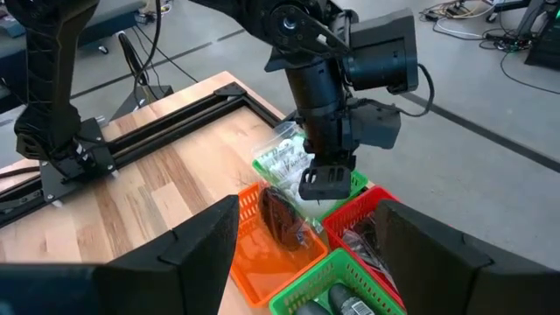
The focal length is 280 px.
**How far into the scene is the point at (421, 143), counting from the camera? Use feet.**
5.4

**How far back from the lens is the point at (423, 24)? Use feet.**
8.7

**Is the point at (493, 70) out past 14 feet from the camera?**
No

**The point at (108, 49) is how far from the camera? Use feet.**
9.7

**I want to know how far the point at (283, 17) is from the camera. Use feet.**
0.8

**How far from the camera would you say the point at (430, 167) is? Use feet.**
5.0

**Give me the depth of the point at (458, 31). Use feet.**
7.9

